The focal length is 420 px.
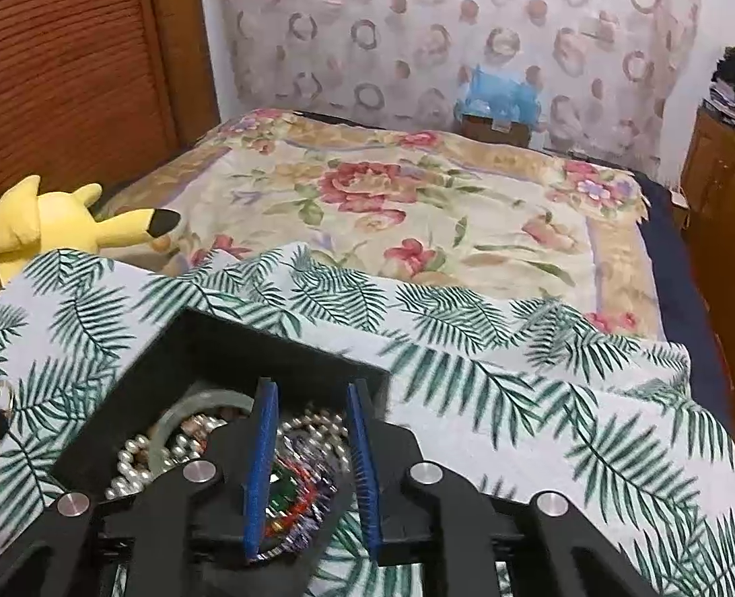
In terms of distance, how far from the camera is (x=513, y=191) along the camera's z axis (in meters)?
1.019

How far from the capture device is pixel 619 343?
613 millimetres

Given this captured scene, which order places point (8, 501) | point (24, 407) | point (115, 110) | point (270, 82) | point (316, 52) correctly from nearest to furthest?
1. point (8, 501)
2. point (24, 407)
3. point (115, 110)
4. point (316, 52)
5. point (270, 82)

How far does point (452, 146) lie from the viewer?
1184 mm

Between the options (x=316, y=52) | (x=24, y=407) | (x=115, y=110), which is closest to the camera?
(x=24, y=407)

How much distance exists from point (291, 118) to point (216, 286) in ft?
2.905

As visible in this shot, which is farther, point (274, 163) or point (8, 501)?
point (274, 163)

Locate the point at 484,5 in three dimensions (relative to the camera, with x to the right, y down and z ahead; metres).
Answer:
(0.555, -1.254, 1.426)

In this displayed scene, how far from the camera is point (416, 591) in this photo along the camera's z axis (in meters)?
0.166

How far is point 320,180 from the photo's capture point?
1059 millimetres

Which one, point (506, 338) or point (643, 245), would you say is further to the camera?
point (643, 245)

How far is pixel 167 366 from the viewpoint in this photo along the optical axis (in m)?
0.218

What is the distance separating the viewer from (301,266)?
70.1cm

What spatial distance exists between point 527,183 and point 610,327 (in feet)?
1.724

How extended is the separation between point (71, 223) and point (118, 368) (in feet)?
1.632

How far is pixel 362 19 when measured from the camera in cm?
160.5

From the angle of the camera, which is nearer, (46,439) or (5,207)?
(46,439)

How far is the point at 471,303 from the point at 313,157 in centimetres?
70.8

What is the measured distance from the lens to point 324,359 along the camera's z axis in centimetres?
20.4

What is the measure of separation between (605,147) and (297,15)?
1584 mm

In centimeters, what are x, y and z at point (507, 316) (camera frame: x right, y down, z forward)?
(23.8, 3.1, 67.7)

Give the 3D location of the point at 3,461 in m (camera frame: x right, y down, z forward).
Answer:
(-0.249, 0.119, 0.189)

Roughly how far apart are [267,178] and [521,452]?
3.298ft
